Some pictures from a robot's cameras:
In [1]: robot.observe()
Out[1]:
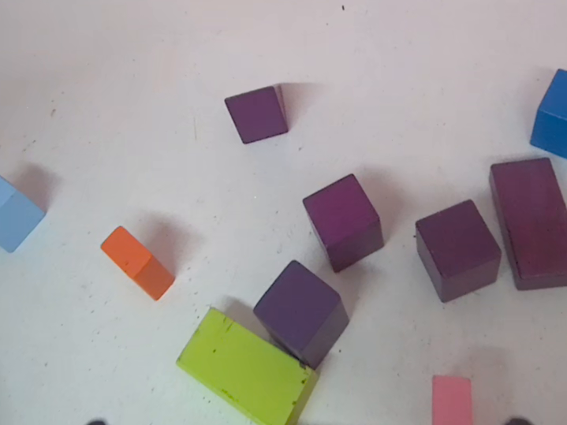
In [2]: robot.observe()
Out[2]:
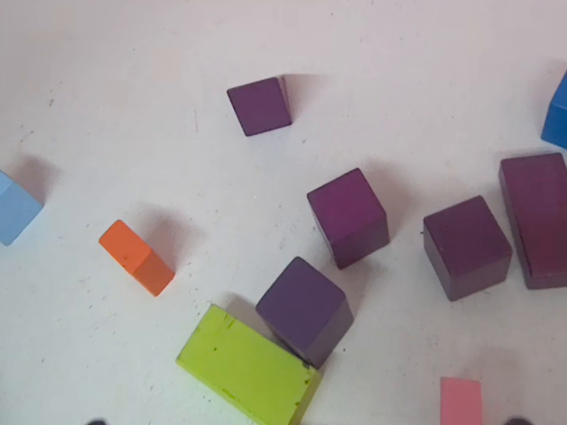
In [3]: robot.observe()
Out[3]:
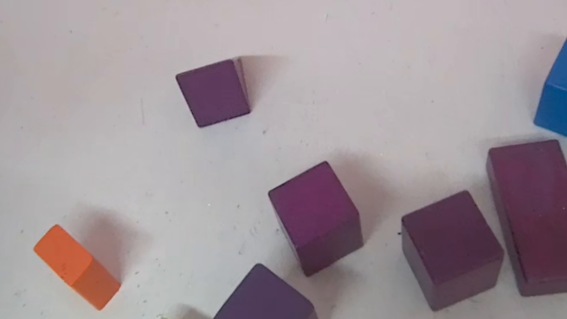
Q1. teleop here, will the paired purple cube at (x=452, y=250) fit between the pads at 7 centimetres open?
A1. Yes

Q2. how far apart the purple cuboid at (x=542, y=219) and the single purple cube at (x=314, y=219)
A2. About 9.3 centimetres

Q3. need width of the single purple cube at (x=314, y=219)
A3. About 3.1 centimetres

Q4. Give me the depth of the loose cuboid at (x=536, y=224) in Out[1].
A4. About 25.4 centimetres

